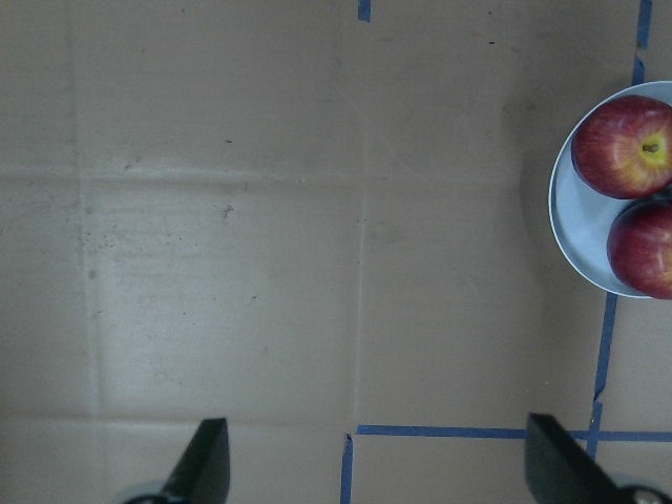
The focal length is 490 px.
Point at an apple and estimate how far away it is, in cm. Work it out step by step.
Position in the image: (622, 144)
Edge pixels: (621, 97), (621, 197)
Apparent size = 197 − 97 = 100 px
Real size ≈ 7.6 cm
Depth = focal length × real size ÷ apparent size = 490 × 7.6 ÷ 100 = 37.2 cm
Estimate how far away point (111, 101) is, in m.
0.420
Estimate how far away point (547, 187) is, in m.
0.430
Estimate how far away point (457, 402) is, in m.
0.465
